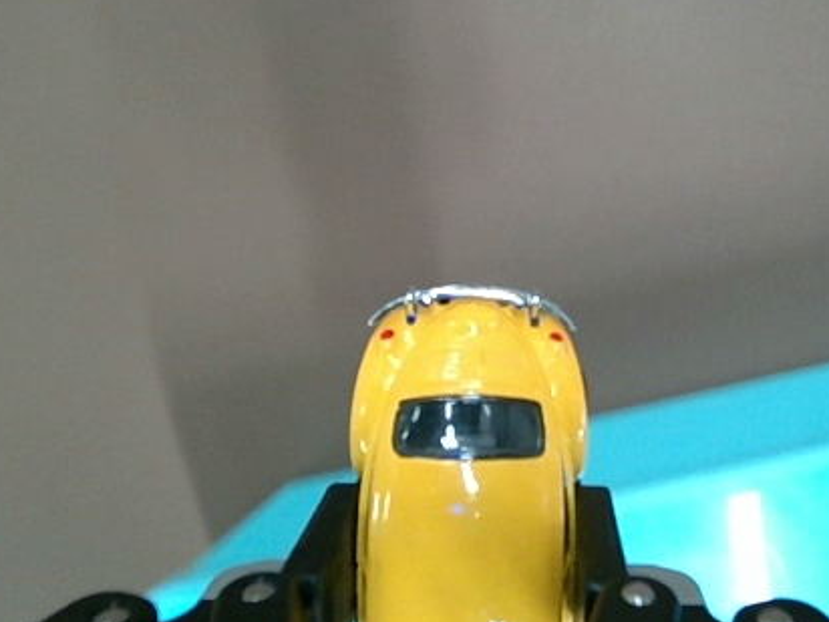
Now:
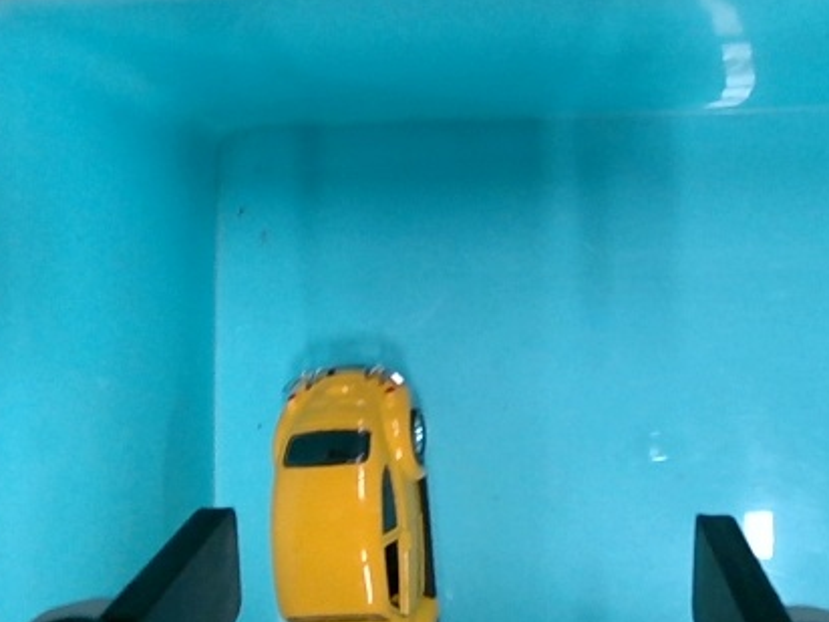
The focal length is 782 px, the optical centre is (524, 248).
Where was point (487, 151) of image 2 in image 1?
hidden
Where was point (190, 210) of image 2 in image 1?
hidden
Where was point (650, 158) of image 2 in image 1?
hidden
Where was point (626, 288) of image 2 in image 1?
hidden
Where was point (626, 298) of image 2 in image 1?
hidden
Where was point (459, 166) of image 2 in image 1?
hidden
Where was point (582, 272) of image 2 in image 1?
hidden
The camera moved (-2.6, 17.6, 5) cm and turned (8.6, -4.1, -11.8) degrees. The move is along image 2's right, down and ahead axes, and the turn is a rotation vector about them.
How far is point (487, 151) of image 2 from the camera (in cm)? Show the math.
In image 1: hidden, so can't triangulate
Estimated depth ≈ 26.7 cm
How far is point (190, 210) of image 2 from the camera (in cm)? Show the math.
In image 1: hidden, so can't triangulate
Estimated depth ≈ 25.6 cm
